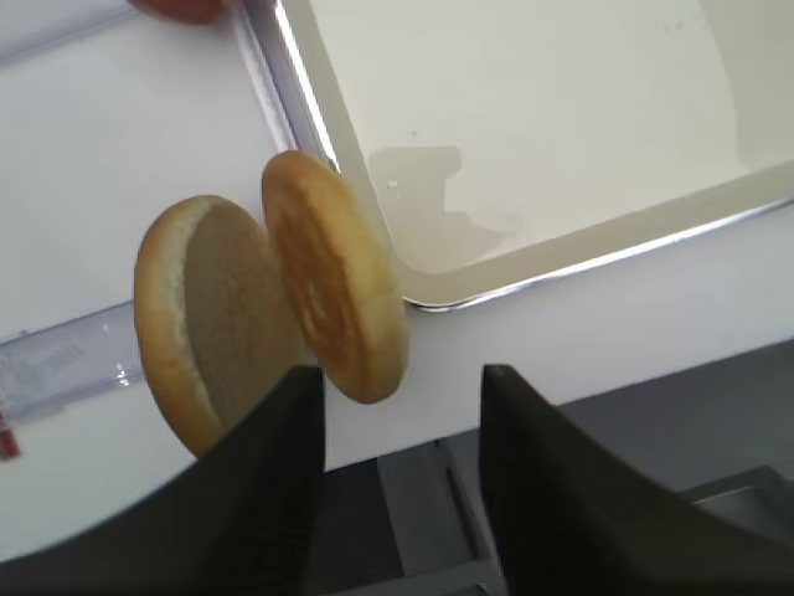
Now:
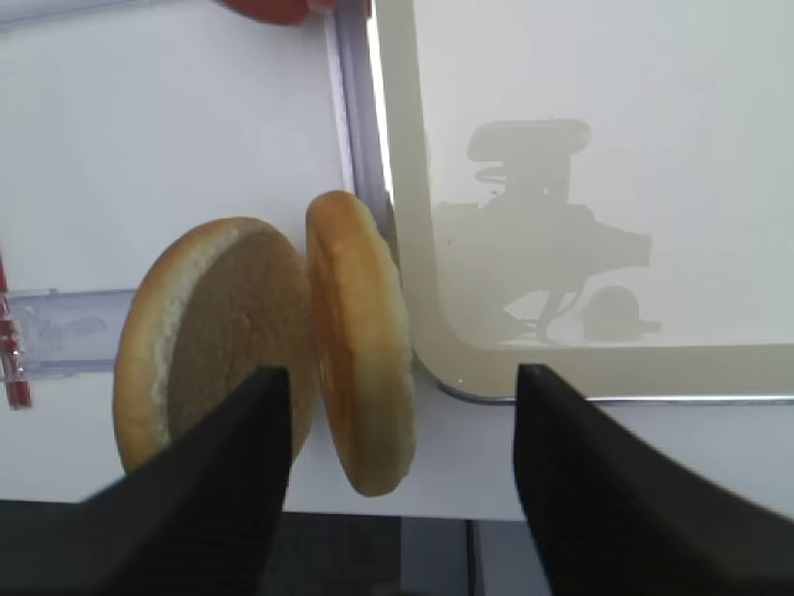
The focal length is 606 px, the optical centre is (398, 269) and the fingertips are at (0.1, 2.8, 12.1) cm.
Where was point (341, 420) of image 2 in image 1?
[343, 343]
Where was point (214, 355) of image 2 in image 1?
[215, 308]
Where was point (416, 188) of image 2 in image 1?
[348, 144]
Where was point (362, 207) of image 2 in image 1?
[313, 157]
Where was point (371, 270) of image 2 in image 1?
[338, 190]
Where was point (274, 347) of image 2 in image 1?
[259, 306]
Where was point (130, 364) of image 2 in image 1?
[150, 315]
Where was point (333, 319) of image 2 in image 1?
[313, 243]
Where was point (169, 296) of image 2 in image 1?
[167, 256]
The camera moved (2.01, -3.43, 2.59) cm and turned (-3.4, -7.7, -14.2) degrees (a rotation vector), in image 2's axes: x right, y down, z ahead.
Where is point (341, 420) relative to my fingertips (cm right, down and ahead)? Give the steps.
In image 1: (343, 343)
Lens distortion: small
With the camera's turn undone = (343, 343) rotated by (3.4, 7.7, 14.2) degrees = (412, 301)
Shift in y = 301 - 420 = -119 px
Pixels from centre = 301 - 269 = 32 px
Depth = (focal length * move down - pixels from centre * move ahead) / shift = (606 * (-3.43) - 32 * 2.59) / (-119) = (-2078.58 - 82.88) / (-119) = -2161.46 / (-119) = 18.2 cm
Right of the camera = (x - centre x) * depth / focal length = (341 - 398) * 18.2 / 606 = -1.7 cm
Down from the camera = (y - centre y) * depth / focal length = (420 - 269) * 18.2 / 606 = 4.5 cm
From the fingertips = (right, down, depth) - fingertips = (-1.7, 4.5, 18.2) - (0.1, 2.8, 12.1) = (-1.8, 1.7, 6.1) cm
If I closed now, would that point be between the fingertips? no
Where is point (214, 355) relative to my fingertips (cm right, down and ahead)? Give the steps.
In image 1: (215, 308)
Lens distortion: small
With the camera's turn undone = (215, 308) rotated by (3.4, 7.7, 14.2) degrees = (301, 237)
Shift in y = 237 - 355 = -118 px
Pixels from centre = 237 - 269 = -32 px
Depth = (focal length * move down - pixels from centre * move ahead) / shift = (606 * (-3.43) - (-32) * 2.59) / (-118) = (-2078.58 - (-82.88)) / (-118) = -1995.7 / (-118) = 16.9 cm
Right of the camera = (x - centre x) * depth / focal length = (214 - 398) * 16.9 / 606 = -5.1 cm
Down from the camera = (y - centre y) * depth / focal length = (355 - 269) * 16.9 / 606 = 2.4 cm
From the fingertips = (right, down, depth) - fingertips = (-5.1, 2.4, 16.9) - (0.1, 2.8, 12.1) = (-5.2, -0.4, 4.8) cm
If I closed now, would that point be between the fingertips? no
